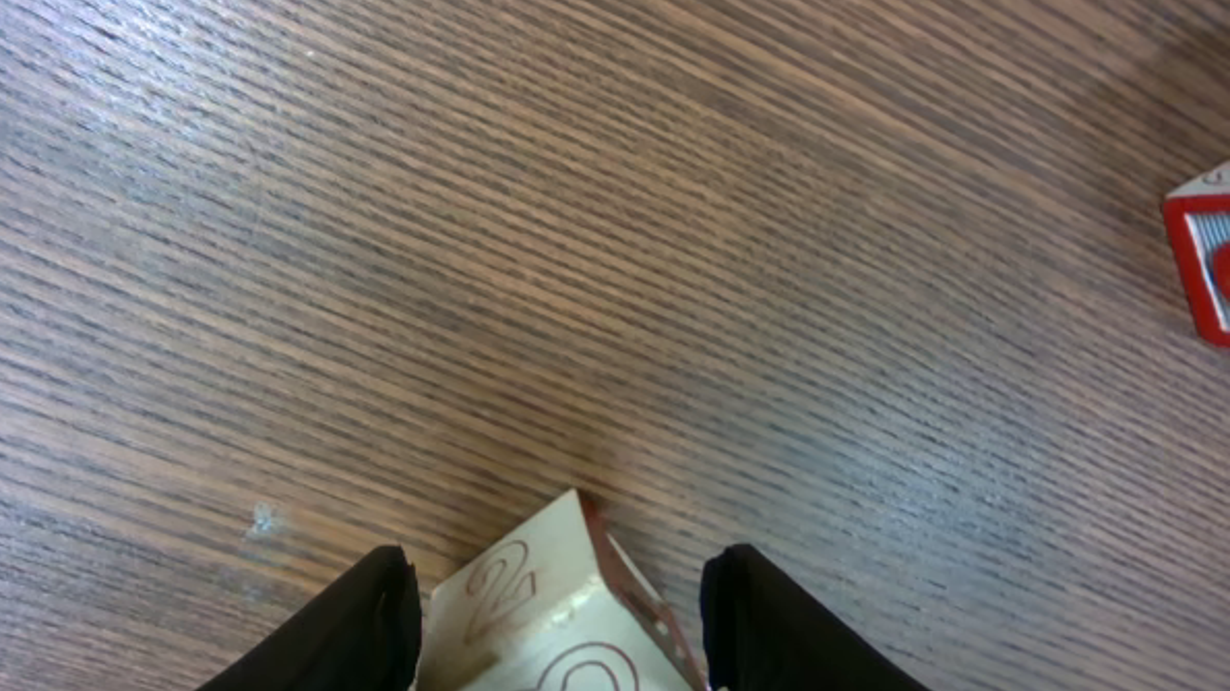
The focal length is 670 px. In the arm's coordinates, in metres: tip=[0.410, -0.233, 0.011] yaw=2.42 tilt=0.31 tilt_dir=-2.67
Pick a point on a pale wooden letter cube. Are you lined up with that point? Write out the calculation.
Pale wooden letter cube: pixel (536, 590)
Spot straight below the gripper: (563, 583)
Gap right in the picture ≈ -0.004 m
Gap up in the picture ≈ 0.002 m
Picture right, in the arm's axes = (cos(yaw), sin(yaw)) = (cos(2.42), sin(2.42)) = (-0.751, 0.661)
Picture up, in the arm's axes = (-sin(yaw), cos(yaw)) = (-0.661, -0.751)
Move = gap right * picture right + gap up * picture up = -0.004 * (-0.751, 0.661) + 0.002 * (-0.661, -0.751) = (0.002, -0.004) m
New position = tip + move = (0.410, -0.233) + (0.002, -0.004) = (0.412, -0.237) m
Distance to move = sqrt(0.002^2 + (-0.004)^2) = 0.004 m
Lined up (within 0.02 m)? 0.004 < 0.02, so yes
